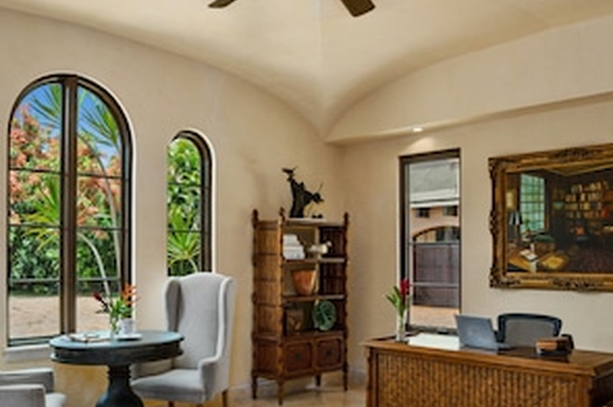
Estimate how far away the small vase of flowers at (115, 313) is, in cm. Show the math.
Edge pixels: (128, 283), (128, 339)
True span ≈ 36.0 cm
Span in the image = 339 - 283 = 56 px
Focal length ≈ 660 px
Distance from the camera = focal length * true span / span in the image = 660 * 36.0 / 56 = 424.3 cm
